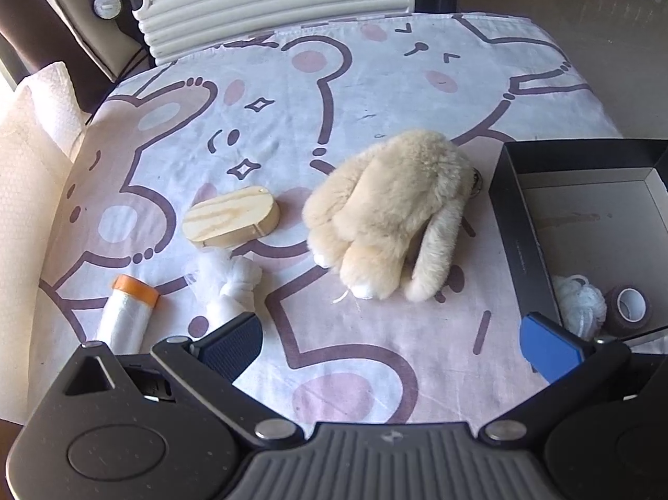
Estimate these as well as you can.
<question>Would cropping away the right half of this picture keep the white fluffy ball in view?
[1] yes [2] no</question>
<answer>2</answer>
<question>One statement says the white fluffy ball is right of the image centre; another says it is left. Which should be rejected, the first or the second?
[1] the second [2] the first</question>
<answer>1</answer>
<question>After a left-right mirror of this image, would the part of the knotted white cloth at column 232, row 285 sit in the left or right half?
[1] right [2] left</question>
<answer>1</answer>
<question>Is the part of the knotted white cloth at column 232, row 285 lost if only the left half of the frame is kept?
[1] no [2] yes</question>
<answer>1</answer>
